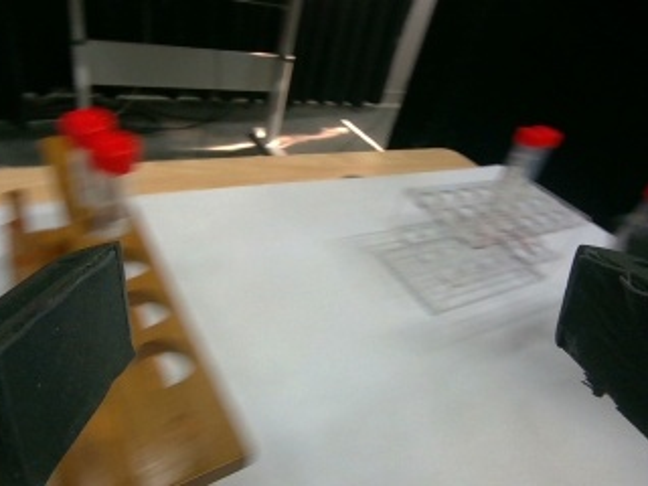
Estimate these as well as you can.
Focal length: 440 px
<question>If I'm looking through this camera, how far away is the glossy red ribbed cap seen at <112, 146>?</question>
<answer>192 millimeters.</answer>
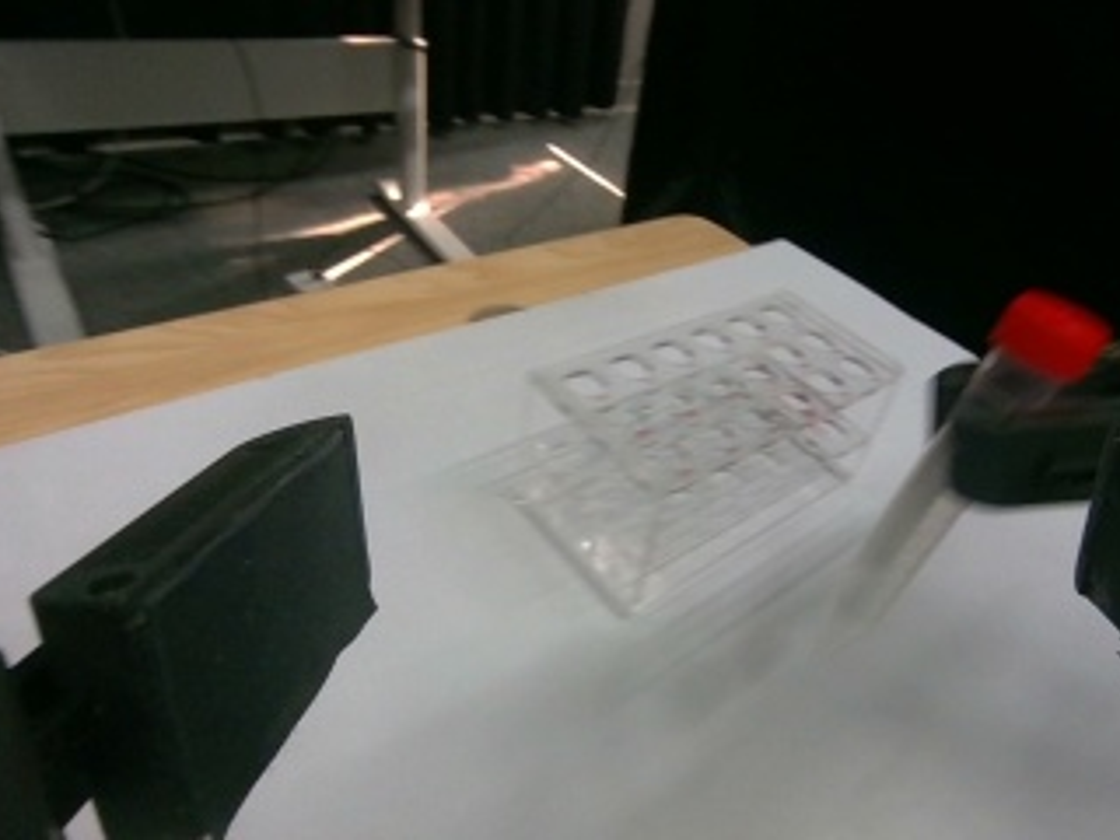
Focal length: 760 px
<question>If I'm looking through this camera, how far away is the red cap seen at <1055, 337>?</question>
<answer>162 millimeters.</answer>
